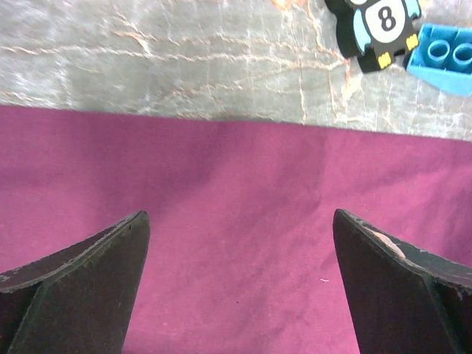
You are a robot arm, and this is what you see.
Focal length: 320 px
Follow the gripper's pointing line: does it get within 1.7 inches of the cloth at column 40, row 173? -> no
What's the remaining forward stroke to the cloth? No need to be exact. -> 1 inch
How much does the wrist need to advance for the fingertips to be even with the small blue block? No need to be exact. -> 5 inches
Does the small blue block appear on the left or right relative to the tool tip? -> right
